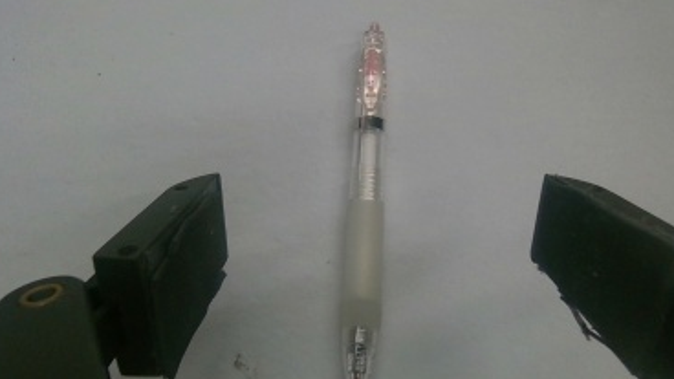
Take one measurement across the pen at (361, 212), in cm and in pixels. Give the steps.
Physical span: about 1.2 cm
Edge pixels: (347, 212), (384, 213)
Apparent span = sqrt((384 - 347)^2 + (213 - 212)^2) = 37 px
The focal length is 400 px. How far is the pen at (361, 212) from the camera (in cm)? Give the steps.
Distance = focal length * physical span / apparent span = 400 * 1.2 / 37 = 13.0 cm
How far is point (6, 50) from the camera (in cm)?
14.4
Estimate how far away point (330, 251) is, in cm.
12.6
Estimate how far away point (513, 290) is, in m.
0.13
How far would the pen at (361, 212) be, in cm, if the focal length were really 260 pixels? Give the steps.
Distance = focal length * physical span / apparent span = 260 * 1.2 / 37 = 8.4 cm
